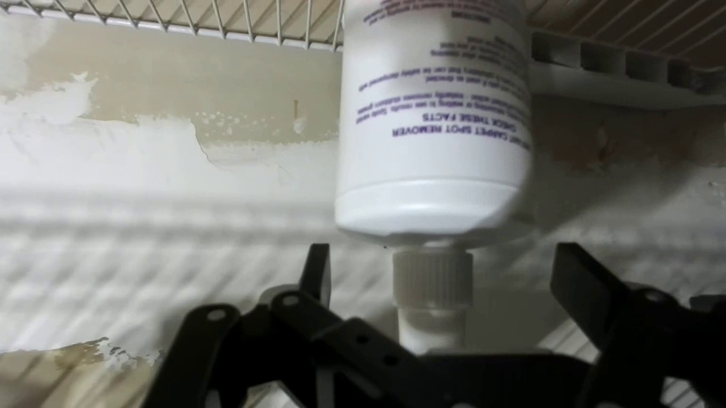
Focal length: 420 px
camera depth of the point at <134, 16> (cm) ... 36.1
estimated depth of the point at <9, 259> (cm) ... 34.7
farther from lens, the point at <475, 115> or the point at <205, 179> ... point at <205, 179>
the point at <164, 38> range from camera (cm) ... 40.2
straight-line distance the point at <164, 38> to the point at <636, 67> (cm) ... 44.8
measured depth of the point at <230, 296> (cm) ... 37.0
